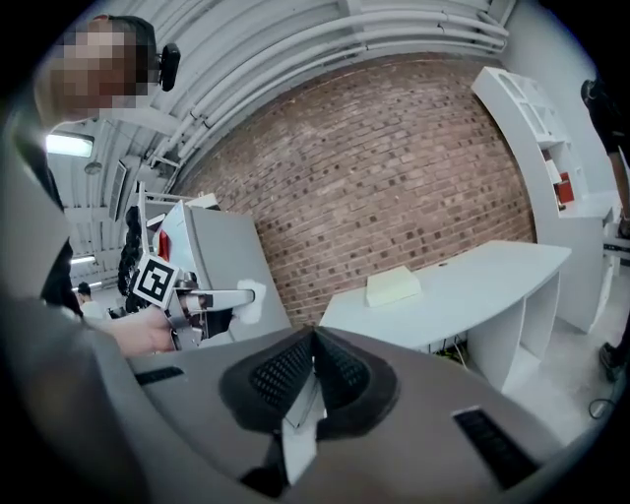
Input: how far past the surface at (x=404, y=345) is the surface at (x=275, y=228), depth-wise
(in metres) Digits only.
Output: 0.731
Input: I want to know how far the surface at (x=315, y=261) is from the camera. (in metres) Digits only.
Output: 1.025
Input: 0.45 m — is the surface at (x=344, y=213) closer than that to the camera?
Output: No
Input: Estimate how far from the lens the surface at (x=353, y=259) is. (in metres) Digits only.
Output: 0.951
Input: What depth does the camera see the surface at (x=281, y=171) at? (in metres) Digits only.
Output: 1.019
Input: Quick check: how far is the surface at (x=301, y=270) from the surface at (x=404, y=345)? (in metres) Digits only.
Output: 0.810
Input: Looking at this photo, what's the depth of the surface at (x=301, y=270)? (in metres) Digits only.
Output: 1.063
